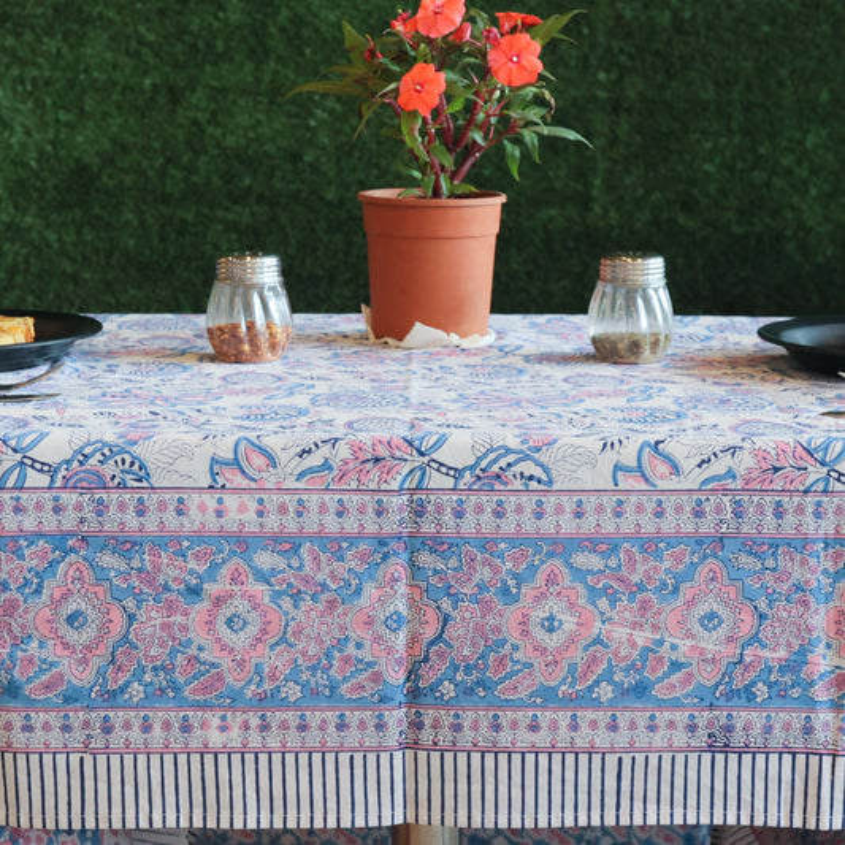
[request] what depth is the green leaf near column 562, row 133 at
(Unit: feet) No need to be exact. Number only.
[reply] 6
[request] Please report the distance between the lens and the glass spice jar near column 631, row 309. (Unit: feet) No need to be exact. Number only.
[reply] 5
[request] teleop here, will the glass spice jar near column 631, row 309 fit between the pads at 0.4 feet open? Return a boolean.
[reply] true
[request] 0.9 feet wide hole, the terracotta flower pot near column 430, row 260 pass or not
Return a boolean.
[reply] true
